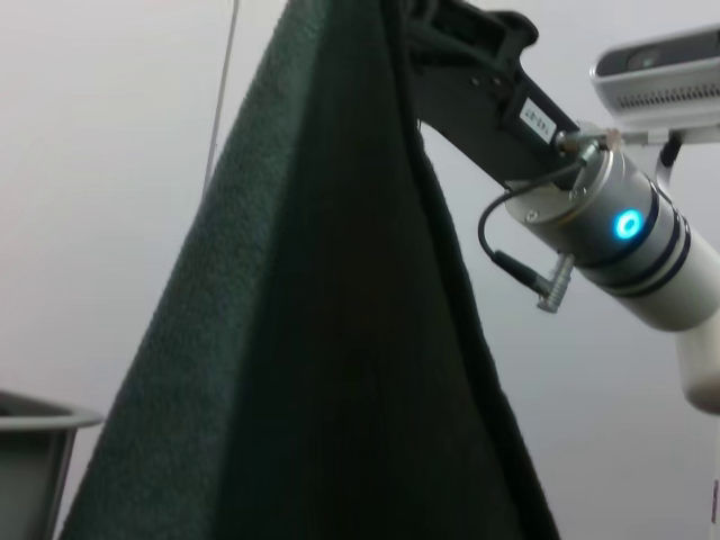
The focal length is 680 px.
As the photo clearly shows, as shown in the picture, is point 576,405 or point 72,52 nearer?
point 72,52

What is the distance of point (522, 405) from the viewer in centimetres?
77.1

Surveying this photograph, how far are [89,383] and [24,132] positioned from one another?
182 millimetres

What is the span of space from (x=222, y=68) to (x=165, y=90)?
0.218ft

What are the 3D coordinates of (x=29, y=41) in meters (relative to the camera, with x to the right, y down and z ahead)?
(-0.211, -0.152, 0.453)

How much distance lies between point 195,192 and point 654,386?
50.6 cm

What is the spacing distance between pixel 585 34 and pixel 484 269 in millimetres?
297

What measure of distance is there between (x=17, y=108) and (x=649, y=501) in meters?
0.68

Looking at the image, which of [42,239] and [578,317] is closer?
[42,239]

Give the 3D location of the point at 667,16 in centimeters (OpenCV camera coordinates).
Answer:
(35.1, -28.7, 77.1)

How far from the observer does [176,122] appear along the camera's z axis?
0.55 m

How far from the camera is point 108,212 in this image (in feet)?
1.66

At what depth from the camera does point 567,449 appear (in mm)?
746

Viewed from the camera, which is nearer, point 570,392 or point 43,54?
point 43,54

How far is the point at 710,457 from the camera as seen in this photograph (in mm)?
697

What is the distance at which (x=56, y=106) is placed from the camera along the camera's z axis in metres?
0.47

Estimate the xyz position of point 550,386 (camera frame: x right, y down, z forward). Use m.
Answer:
(0.219, 0.126, 0.762)

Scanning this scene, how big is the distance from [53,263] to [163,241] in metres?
0.09

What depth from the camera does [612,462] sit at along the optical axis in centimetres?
72.7

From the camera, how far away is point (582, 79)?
786mm

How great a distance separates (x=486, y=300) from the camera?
2.630ft
